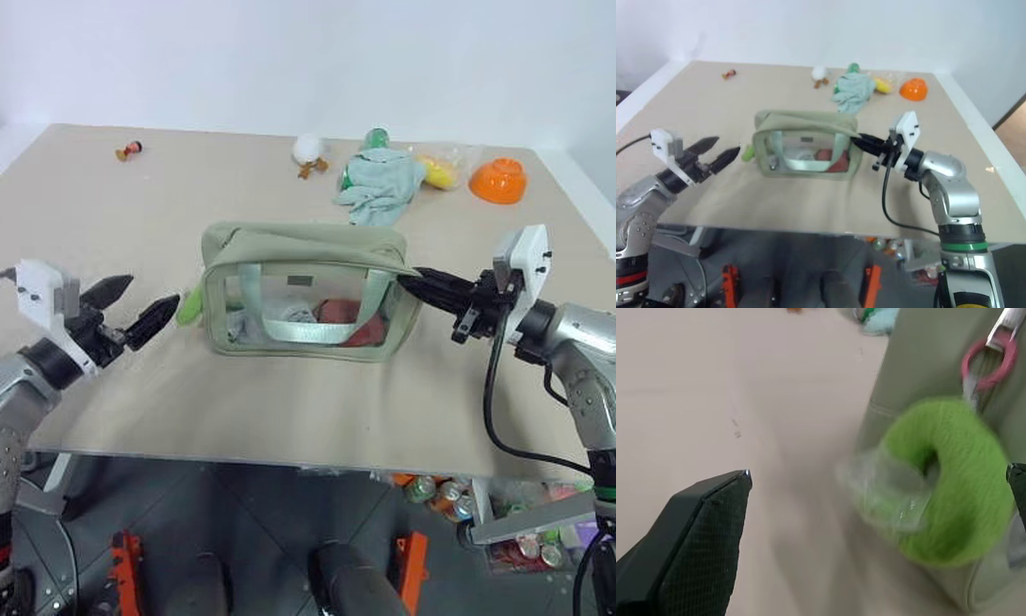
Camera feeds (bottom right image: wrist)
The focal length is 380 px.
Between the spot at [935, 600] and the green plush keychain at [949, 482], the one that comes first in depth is the green plush keychain at [949, 482].
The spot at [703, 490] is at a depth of 85 mm.
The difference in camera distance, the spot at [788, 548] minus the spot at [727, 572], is 106 mm.
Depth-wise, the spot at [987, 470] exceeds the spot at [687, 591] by 56 mm.
